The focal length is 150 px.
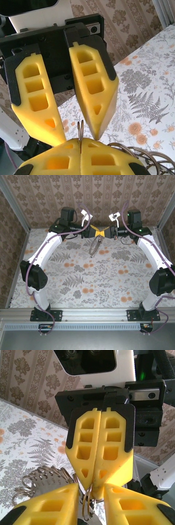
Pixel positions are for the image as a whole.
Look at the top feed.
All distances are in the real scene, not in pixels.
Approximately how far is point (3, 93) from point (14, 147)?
383 millimetres

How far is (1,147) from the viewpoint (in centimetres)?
85.9

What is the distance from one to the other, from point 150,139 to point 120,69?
0.360 metres

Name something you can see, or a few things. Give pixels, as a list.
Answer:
- thin double-wire keyring [80, 128]

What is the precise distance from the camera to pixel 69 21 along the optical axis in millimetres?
135

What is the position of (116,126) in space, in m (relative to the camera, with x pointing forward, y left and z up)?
(0.523, -0.095, -0.129)

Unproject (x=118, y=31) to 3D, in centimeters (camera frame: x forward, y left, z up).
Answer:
(73.9, -14.4, 26.7)

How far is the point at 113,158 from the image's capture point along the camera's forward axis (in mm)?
71

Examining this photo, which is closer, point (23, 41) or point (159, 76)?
point (23, 41)

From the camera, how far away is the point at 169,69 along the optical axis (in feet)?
1.798

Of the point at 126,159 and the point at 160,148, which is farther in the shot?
the point at 160,148

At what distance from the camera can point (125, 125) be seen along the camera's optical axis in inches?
19.80

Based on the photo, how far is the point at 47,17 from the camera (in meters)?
0.130

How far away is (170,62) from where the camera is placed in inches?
22.16

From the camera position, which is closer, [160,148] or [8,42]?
[8,42]

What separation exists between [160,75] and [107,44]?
12.34 inches

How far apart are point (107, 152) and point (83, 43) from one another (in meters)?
0.079

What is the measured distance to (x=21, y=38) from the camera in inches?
4.63
